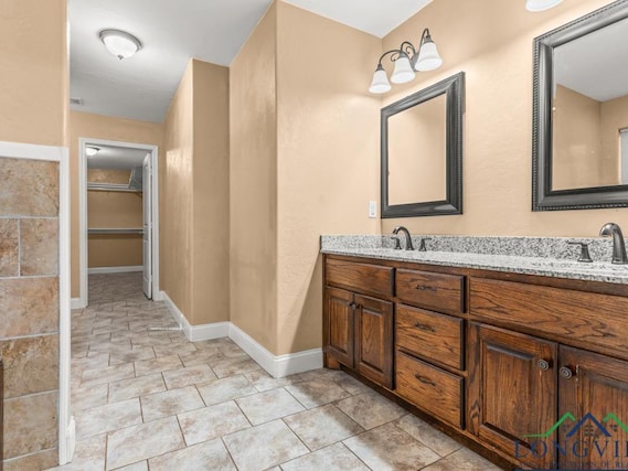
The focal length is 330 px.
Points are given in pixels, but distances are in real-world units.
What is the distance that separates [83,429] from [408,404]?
5.72 ft

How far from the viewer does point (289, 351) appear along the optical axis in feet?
7.90

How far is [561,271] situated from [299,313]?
5.48 ft

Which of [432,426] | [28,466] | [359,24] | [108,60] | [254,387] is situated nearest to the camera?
[28,466]

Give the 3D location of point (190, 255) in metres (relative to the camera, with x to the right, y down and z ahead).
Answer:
(-1.23, 0.20, 3.29)

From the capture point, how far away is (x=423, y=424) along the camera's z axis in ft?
5.80

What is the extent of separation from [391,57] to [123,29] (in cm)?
218

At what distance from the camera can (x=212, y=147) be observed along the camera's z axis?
10.9 feet

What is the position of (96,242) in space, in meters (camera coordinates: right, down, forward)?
(-5.30, 0.16, 8.04)

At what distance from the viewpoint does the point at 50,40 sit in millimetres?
1372

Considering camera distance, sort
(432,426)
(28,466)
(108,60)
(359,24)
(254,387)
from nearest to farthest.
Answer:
1. (28,466)
2. (432,426)
3. (254,387)
4. (359,24)
5. (108,60)

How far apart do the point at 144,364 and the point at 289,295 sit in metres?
1.29

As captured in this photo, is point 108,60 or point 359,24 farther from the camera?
point 108,60

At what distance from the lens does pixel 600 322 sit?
1070mm

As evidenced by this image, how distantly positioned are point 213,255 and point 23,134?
2094 millimetres

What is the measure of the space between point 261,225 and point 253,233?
18cm

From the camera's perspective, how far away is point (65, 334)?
1447mm

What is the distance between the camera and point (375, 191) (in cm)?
275

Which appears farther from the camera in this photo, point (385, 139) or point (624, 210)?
point (385, 139)

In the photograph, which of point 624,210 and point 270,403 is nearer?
point 624,210

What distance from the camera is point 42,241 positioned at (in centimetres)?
140

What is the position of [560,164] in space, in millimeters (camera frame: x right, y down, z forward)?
(1253, -359, 1702)

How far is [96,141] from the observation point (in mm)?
4553
